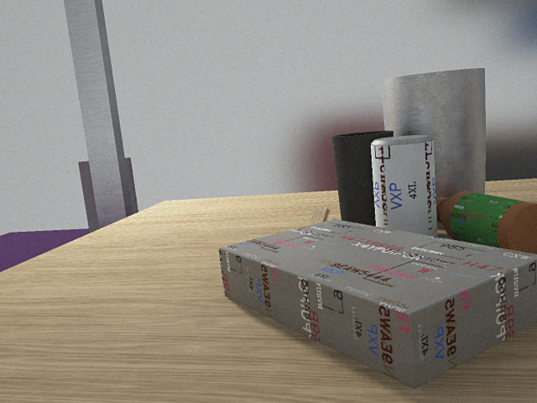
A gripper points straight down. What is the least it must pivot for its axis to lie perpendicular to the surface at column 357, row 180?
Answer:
88°
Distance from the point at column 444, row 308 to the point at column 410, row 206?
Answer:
0.251 m
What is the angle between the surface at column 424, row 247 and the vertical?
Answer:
90°
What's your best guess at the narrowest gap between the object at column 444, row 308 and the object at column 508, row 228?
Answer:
0.082 m
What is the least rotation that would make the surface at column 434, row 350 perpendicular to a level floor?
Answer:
0°
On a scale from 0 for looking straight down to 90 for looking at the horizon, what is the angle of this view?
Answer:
80°
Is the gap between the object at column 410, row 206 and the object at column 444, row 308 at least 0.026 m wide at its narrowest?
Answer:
Yep
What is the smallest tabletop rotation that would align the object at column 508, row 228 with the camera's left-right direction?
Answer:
75°
